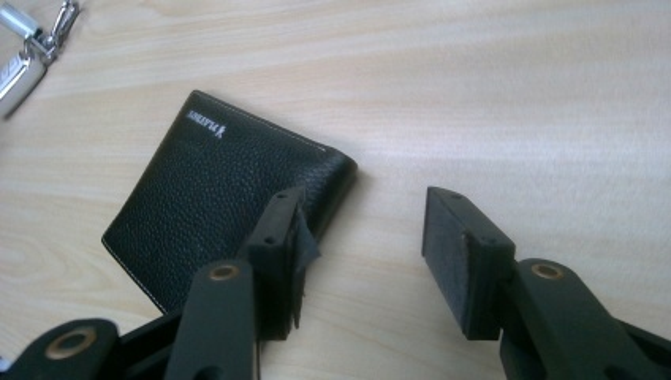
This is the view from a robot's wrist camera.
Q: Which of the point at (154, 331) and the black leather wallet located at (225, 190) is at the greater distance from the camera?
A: the black leather wallet located at (225, 190)
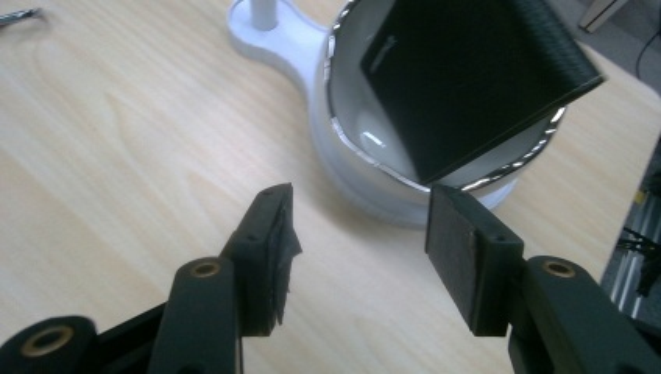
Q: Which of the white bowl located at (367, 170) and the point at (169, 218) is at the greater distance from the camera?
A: the point at (169, 218)
